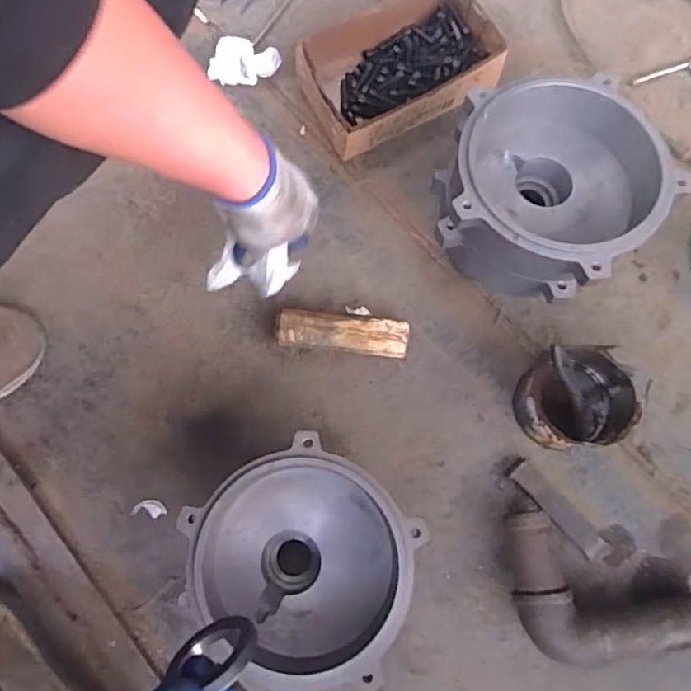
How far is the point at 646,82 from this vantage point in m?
0.785

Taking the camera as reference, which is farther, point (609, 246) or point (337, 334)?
point (337, 334)

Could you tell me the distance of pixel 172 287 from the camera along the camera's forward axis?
26.81 inches

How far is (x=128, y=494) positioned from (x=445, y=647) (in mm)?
371

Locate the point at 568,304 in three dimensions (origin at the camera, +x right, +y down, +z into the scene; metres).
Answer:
(0.263, -0.049, 0.689)

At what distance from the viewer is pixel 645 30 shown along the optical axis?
0.808m

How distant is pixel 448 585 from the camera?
1.975ft

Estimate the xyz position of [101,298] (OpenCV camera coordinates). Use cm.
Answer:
(-29.4, -5.7, 67.9)

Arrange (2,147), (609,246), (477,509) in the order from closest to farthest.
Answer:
(2,147), (609,246), (477,509)

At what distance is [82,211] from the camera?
0.703 m

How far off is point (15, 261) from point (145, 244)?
16.1cm

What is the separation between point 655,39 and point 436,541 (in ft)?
2.413

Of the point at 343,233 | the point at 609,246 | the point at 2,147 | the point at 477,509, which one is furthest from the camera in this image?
the point at 343,233

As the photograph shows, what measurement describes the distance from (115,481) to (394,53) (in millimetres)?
632

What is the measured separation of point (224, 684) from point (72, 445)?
1.504ft

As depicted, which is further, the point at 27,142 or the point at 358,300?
the point at 358,300

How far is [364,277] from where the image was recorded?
687 millimetres

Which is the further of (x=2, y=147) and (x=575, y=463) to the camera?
(x=575, y=463)

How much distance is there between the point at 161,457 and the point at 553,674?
464mm

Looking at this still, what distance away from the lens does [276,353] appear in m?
0.662

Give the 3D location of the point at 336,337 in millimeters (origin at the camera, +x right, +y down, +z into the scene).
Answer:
(-11, -9, 627)

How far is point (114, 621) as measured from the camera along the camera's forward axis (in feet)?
1.922

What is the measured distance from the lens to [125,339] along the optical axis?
0.666 meters
